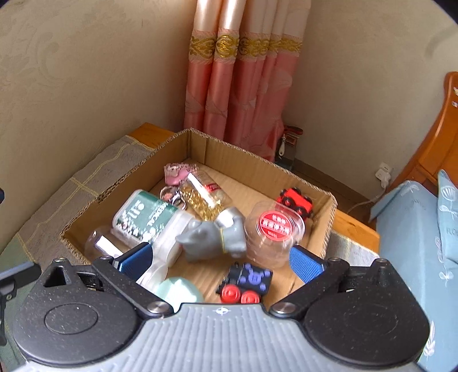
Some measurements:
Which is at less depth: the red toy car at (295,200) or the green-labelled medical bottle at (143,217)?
green-labelled medical bottle

